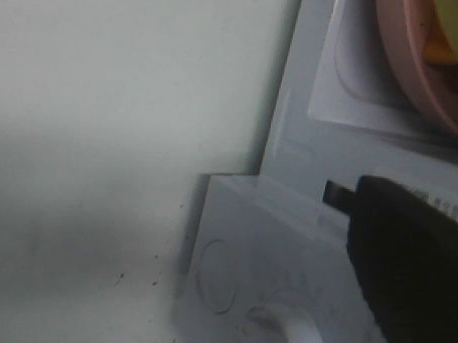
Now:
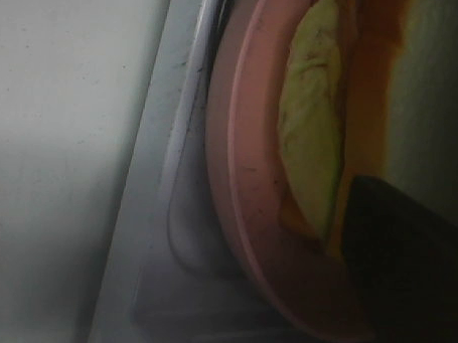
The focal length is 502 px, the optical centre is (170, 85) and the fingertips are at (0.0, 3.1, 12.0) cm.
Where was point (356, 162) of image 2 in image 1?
out of view
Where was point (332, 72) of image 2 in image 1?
out of view
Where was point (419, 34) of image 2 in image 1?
out of view
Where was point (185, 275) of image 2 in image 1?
[345, 93]
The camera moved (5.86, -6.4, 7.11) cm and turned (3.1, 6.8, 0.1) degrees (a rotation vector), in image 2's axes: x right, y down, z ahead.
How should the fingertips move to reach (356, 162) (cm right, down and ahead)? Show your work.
Match in image 1: out of view, so can't triangulate
Estimated depth: about 21.1 cm
Right of the camera = (x - centre x) * depth / focal length = (356 - 170) * 21.1 / 502 = 7.8 cm
Down from the camera = (y - centre y) * depth / focal length = (162 - 85) * 21.1 / 502 = 3.2 cm
Offset = (right, down, depth) - fingertips = (7.8, 3.2, 21.1) - (0.0, 3.1, 12.0) = (7.8, 0.1, 9.1) cm
If I closed now, would that point be between the fingertips? no
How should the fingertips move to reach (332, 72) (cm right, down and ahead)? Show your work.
Match in image 1: out of view, so can't triangulate
Estimated depth: about 21.7 cm
Right of the camera = (x - centre x) * depth / focal length = (332 - 170) * 21.7 / 502 = 7.0 cm
Down from the camera = (y - centre y) * depth / focal length = (72 - 85) * 21.7 / 502 = -0.6 cm
Offset = (right, down, depth) - fingertips = (7.0, -0.6, 21.7) - (0.0, 3.1, 12.0) = (7.0, -3.7, 9.7) cm
If I closed now, would that point be between the fingertips? no
